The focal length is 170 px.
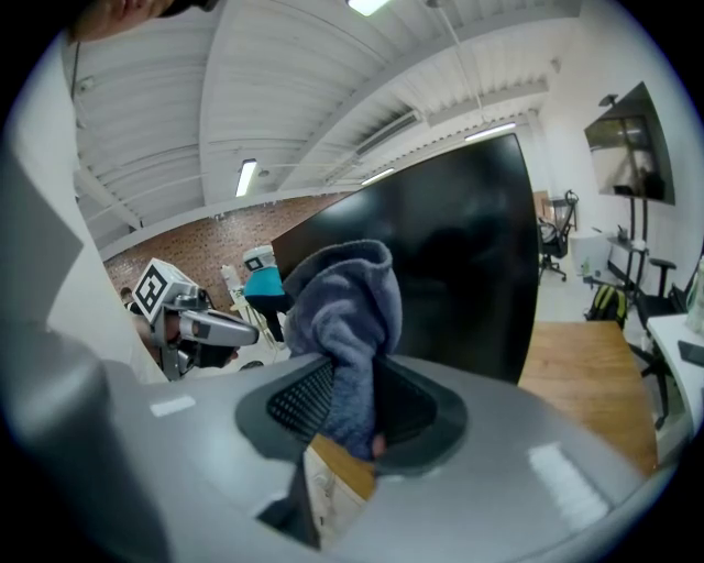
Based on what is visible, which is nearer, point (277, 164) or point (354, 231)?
point (354, 231)

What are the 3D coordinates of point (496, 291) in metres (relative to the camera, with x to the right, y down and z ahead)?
(0.161, 0.017, 0.152)

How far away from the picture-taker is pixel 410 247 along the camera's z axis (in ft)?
0.704

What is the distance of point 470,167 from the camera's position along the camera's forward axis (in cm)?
13.6

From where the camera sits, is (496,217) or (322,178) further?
(322,178)

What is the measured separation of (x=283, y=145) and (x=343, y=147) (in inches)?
50.06

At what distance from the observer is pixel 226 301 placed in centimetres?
301.3

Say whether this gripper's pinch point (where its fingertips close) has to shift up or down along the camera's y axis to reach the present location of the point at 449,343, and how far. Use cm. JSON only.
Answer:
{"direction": "down", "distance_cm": 4.1}

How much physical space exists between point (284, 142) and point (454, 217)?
9.910ft

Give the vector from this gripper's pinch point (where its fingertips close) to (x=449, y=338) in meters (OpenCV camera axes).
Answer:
(0.140, 0.032, 0.096)

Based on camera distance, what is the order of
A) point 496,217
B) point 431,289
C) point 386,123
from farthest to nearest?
point 386,123
point 431,289
point 496,217

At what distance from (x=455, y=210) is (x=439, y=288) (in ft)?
0.320

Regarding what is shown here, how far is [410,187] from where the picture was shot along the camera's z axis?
0.628 ft

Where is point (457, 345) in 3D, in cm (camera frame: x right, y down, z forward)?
(14.2, 9.5, 19.7)

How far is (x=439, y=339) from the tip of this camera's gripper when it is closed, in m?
0.172

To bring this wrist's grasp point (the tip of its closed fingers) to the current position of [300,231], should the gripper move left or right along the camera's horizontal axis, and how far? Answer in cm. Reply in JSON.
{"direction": "left", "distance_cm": 12.0}

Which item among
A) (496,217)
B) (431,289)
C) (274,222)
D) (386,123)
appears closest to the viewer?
(496,217)

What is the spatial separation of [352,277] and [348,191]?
17.810 feet

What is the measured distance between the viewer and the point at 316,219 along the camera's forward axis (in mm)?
332

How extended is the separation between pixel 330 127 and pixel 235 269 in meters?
3.196

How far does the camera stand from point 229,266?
2.883 meters

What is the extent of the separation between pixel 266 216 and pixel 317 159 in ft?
5.547

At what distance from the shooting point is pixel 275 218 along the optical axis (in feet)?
11.795

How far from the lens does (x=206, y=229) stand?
2668 millimetres

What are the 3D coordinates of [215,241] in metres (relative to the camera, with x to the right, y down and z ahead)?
(-2.858, -0.732, 2.799)

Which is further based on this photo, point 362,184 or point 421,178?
point 362,184

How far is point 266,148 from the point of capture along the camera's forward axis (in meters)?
2.038
